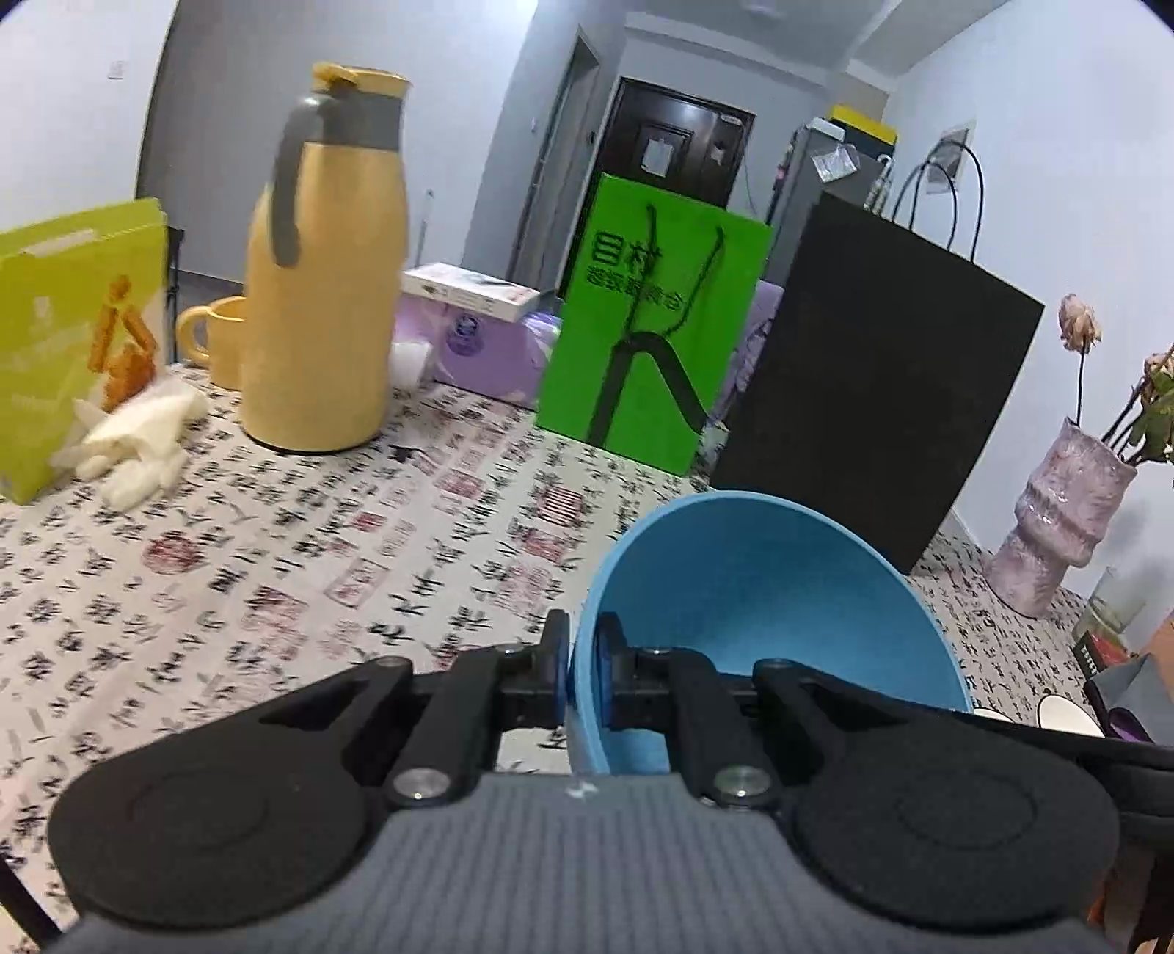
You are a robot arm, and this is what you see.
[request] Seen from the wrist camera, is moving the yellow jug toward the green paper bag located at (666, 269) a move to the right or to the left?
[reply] right
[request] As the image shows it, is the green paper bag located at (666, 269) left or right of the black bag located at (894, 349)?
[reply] left
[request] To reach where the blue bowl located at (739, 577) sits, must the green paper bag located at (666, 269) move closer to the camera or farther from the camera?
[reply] closer
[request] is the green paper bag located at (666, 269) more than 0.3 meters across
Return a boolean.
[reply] false
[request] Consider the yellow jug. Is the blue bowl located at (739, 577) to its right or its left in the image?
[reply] right
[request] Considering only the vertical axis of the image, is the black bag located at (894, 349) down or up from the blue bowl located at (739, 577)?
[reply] up
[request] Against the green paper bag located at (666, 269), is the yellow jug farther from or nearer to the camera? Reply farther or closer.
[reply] closer
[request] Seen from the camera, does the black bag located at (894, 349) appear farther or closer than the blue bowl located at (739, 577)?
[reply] farther
